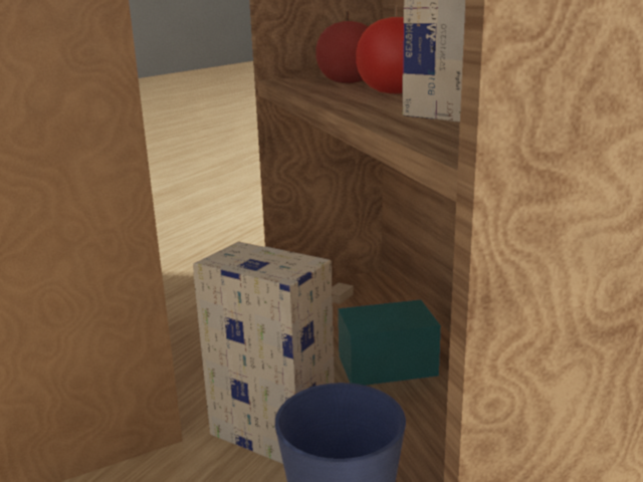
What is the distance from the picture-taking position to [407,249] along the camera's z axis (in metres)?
0.811

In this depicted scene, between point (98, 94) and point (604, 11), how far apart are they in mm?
333

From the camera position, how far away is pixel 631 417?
1.406 ft

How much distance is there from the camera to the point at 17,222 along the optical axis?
47.0cm

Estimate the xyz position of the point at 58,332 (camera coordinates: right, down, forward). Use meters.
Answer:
(-0.203, 0.071, 0.508)

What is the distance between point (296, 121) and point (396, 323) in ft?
0.971

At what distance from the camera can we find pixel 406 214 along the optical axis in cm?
80.0

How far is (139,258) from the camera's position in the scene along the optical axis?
0.521 meters

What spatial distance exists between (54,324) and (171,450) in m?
0.159

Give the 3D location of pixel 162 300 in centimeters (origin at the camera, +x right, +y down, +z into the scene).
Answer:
(-13.1, 4.9, 54.2)

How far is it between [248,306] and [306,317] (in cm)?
4.7

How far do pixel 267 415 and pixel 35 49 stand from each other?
32.9 centimetres

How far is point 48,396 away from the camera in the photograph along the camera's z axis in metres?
0.519

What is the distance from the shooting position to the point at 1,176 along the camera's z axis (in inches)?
17.97

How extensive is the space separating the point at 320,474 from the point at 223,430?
0.192 meters

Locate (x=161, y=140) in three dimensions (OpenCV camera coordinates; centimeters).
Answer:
(-46.0, -29.0, 189.0)

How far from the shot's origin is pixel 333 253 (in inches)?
34.26

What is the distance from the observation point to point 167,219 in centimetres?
119.7
